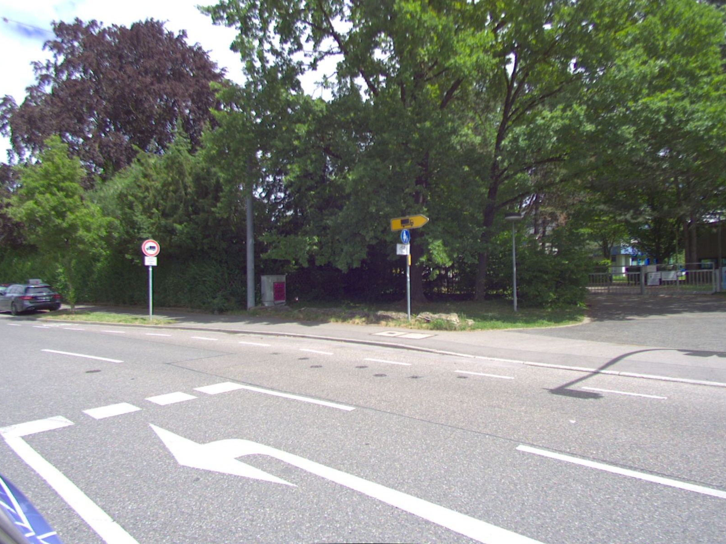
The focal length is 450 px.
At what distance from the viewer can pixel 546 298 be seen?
16502mm

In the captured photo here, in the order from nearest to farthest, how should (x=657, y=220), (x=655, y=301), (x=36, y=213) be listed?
(x=36, y=213) → (x=655, y=301) → (x=657, y=220)

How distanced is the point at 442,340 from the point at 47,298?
66.6ft

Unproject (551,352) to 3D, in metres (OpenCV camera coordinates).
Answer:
(3.75, 1.57, 8.95)

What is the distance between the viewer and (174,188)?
1942 centimetres

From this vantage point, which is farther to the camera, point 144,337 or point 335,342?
point 144,337

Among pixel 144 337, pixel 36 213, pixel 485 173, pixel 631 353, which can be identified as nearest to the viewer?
pixel 631 353

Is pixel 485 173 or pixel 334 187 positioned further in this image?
pixel 334 187

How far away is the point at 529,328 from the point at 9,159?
36401 mm

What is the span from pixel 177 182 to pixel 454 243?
1220 centimetres

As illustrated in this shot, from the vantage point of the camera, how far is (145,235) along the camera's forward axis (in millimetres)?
18567

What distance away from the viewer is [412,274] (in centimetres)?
1926

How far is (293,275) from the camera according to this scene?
21058 mm

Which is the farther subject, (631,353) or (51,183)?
(51,183)

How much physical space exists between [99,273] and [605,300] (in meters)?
26.4

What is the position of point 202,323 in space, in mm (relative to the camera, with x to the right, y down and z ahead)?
(-5605, 1739, 15911)

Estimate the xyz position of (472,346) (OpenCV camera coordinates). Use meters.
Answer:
(2.40, 1.59, 9.88)

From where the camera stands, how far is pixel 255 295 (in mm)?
19058

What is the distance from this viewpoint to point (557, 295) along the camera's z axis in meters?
17.1

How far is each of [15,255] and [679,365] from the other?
41646mm

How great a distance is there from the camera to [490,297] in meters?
21.7

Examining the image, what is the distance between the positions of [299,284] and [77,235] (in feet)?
30.5

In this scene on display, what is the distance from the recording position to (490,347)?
9.81 meters
